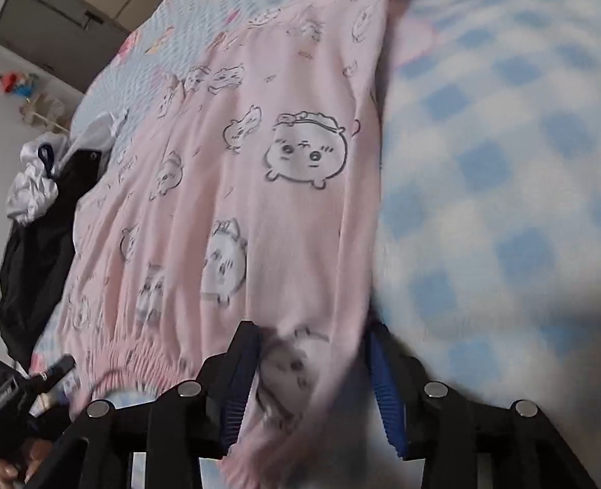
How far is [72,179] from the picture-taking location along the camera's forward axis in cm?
40.8

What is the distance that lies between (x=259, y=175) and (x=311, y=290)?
66mm

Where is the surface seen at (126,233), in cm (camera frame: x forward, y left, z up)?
(23.3, 14.5, 1.0)

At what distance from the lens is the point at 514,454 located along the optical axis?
0.151ft

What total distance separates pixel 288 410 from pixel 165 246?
0.436 feet

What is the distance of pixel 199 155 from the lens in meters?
0.198

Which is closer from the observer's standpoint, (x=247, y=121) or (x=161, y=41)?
(x=247, y=121)

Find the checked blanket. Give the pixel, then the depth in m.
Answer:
(540,146), 0.070 m

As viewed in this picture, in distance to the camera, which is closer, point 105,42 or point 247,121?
point 247,121

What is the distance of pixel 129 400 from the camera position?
16.8cm

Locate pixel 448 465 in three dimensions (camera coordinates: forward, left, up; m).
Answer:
(0.046, -0.029, -0.043)

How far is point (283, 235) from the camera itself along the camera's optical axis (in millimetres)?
125

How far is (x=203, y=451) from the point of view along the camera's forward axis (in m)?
0.061

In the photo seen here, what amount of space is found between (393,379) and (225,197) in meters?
0.126

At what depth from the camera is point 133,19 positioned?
1.469 metres

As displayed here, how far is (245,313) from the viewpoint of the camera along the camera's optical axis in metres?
0.126

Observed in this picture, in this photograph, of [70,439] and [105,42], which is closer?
[70,439]

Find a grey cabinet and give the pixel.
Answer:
(52, 27)

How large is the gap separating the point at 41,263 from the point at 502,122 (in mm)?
603
